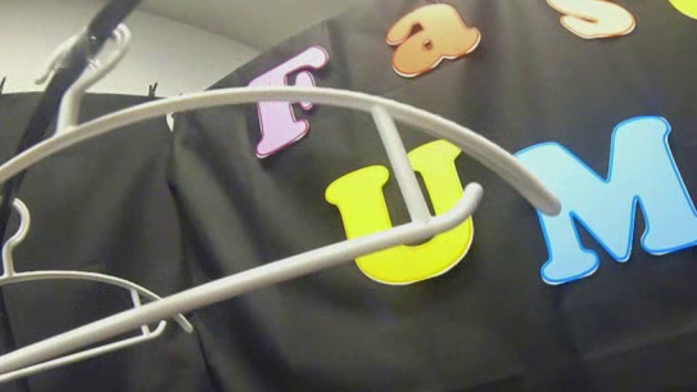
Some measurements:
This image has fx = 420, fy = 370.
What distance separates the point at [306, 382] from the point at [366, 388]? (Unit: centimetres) ~15.5 centimetres
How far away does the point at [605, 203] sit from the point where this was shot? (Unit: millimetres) Looks like 637 millimetres.
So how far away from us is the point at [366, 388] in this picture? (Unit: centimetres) Estimated at 76.0 centimetres.
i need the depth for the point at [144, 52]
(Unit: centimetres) The camera is 193.0 centimetres from the point at [144, 52].
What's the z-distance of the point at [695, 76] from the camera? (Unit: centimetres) I'd say 58.3 centimetres.
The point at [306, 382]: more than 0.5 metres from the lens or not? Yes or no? Yes
